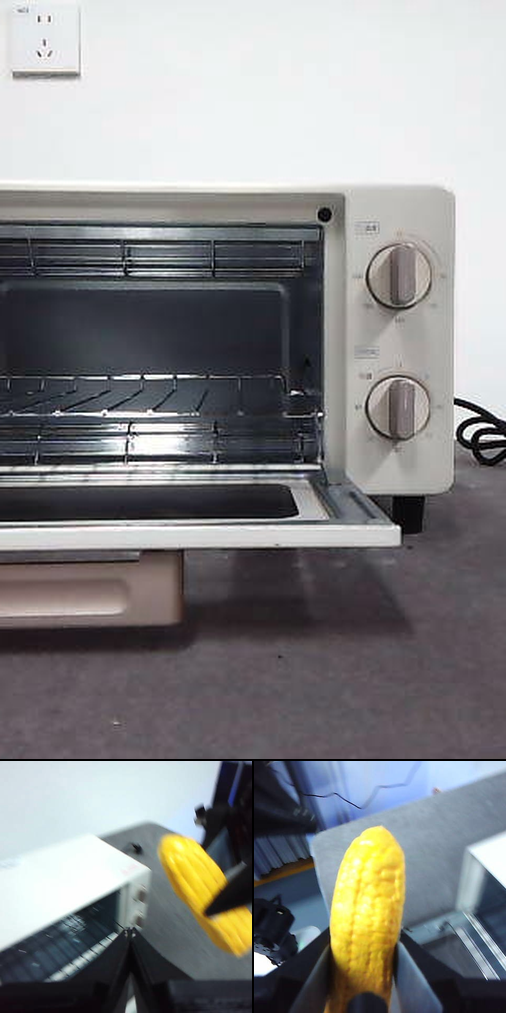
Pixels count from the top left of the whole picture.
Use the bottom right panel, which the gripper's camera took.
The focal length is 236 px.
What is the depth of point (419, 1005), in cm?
8.5
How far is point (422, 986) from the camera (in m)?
0.081
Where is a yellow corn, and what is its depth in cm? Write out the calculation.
Location: (367, 907)
Opposite edges: (330, 917), (400, 924)
Size in pixels = √((400 - 330)² + (924 - 917)²) = 70 px
Actual size ≈ 3.1 cm
Depth = focal length × actual size / size in pixels = 236 × 3.1 / 70 = 10.5 cm
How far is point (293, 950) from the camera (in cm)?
50.5
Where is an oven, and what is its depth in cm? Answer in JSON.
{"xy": [495, 866], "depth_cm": 32.7}
